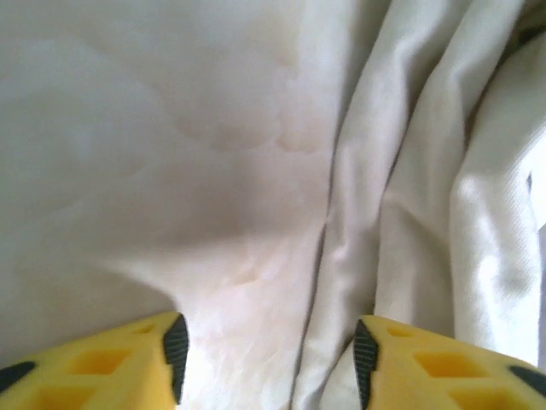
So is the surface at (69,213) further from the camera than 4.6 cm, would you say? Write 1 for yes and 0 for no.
1
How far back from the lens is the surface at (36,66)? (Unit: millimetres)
62 mm
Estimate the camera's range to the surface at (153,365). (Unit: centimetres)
7.4 cm
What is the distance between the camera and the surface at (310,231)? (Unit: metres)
0.124 m
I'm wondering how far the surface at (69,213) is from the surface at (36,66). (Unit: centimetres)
2.9 cm
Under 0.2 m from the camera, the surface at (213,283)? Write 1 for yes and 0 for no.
1
